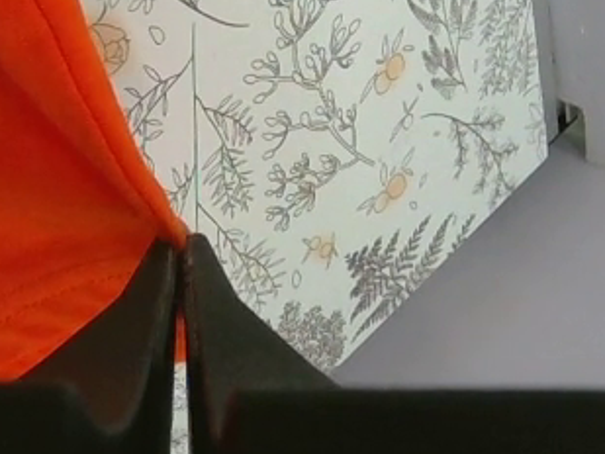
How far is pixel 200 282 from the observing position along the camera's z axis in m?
0.113

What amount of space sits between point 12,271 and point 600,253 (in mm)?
335

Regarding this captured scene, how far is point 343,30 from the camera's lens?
0.279 metres

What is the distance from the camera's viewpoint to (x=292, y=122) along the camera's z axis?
0.923 feet

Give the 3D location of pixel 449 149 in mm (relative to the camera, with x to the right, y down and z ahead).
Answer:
(65, -36, 361)

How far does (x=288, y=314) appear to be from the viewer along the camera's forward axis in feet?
1.089

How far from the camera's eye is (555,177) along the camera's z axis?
1.530ft

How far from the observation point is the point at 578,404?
0.036 metres

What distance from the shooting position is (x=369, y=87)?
0.303 m

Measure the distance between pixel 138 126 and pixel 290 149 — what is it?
70mm

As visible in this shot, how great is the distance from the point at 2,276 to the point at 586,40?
0.328 m

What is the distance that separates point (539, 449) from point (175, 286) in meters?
0.084

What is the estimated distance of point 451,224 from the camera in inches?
15.38

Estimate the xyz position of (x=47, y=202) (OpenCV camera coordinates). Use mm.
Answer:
(-60, -5, 175)

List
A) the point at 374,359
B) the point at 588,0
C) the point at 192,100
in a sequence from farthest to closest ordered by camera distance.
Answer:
the point at 374,359, the point at 588,0, the point at 192,100

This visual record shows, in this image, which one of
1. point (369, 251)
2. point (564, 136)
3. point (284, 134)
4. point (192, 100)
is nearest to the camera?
point (192, 100)

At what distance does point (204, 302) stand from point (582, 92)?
37.5 cm

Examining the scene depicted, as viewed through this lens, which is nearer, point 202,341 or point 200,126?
point 202,341

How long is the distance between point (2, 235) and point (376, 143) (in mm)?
182

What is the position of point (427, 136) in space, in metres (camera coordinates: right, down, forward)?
(0.053, -0.040, 0.344)

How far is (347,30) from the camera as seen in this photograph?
0.280m

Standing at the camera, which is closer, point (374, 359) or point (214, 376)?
point (214, 376)

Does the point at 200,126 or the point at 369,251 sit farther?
the point at 369,251
